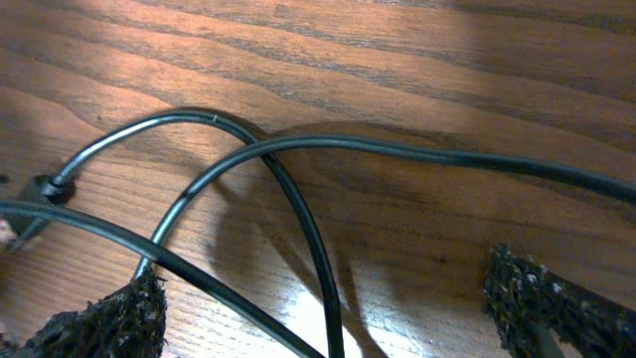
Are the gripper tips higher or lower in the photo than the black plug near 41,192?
lower

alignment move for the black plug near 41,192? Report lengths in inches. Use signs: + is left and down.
4.3, -0.5

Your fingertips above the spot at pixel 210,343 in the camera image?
yes

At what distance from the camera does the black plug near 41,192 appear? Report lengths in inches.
5.0

